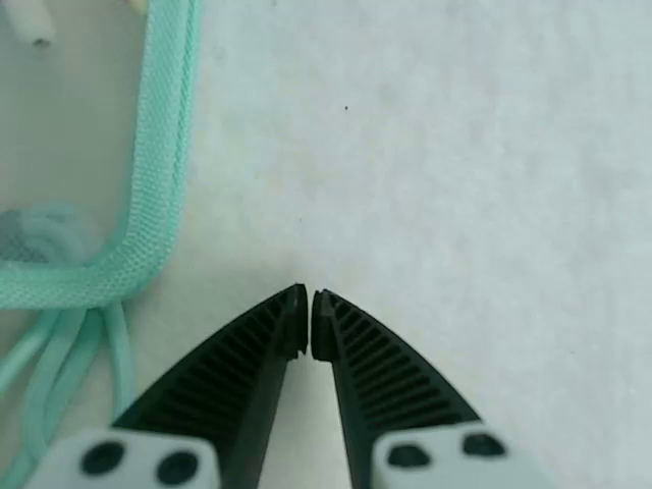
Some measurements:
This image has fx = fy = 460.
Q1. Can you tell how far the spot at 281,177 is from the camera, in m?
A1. 0.151 m

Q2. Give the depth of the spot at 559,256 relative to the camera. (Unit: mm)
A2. 143 mm

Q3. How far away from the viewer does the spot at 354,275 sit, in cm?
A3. 14.5 cm

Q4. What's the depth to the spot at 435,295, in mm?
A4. 143 mm

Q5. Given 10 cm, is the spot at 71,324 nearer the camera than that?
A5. no

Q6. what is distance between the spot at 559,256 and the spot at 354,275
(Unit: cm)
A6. 6.4 cm

